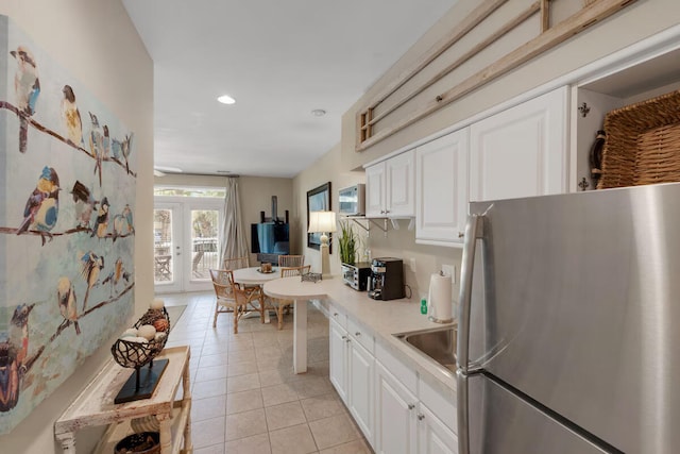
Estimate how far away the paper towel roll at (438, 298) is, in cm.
179.3
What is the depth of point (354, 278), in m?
2.620
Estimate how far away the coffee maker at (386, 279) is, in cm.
233.6
